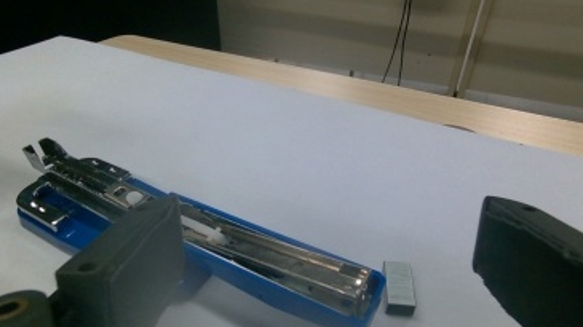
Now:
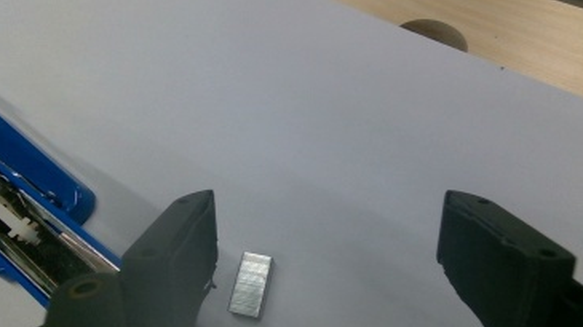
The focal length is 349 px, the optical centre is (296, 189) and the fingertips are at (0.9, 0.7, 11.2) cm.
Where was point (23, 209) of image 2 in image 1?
[213, 223]
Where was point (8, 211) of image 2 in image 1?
[202, 225]
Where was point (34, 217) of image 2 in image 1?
[225, 227]
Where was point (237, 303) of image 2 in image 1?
[394, 298]
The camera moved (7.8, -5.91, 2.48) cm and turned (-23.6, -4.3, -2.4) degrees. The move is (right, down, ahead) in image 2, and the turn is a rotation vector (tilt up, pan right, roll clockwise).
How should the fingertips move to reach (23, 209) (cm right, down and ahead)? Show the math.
Same point in image 1: (213, 223)
Lens distortion: small
Without the rotation = (213, 223) rotated by (23.6, 4.3, 2.4) degrees = (239, 73)
Shift in x = 239 - 23 = 216 px
Pixels from centre = 239 - 296 = -57 px
Depth = (focal length * move right - pixels from centre * move ahead) / shift = (349 * 7.8 - (-57) * 2.48) / 216 = (2722.2 - (-141.36)) / 216 = 2863.56 / 216 = 13.3 cm
Right of the camera ≈ -10.6 cm
Down from the camera ≈ 0.8 cm
Offset = (right, down, depth) - fingertips = (-10.6, 0.8, 13.3) - (0.9, 0.7, 11.2) = (-11.5, 0.1, 2.1) cm
Would the fingertips close on that exact spot? no
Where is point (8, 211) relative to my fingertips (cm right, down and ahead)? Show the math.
Same point in image 1: (202, 225)
Lens distortion: small
Without the rotation = (202, 225) rotated by (23.6, 4.3, 2.4) degrees = (228, 75)
Shift in x = 228 - 8 = 220 px
Pixels from centre = 228 - 296 = -68 px
Depth = (focal length * move right - pixels from centre * move ahead) / shift = (349 * 7.8 - (-68) * 2.48) / 220 = (2722.2 - (-168.64)) / 220 = 2890.84 / 220 = 13.1 cm
Right of the camera = (x - centre x) * depth / focal length = (8 - 296) * 13.1 / 349 = -10.8 cm
Down from the camera = (y - centre y) * depth / focal length = (211 - 189) * 13.1 / 349 = 0.8 cm
Offset = (right, down, depth) - fingertips = (-10.8, 0.8, 13.1) - (0.9, 0.7, 11.2) = (-11.7, 0.1, 1.9) cm
Would the fingertips close on that exact spot? no
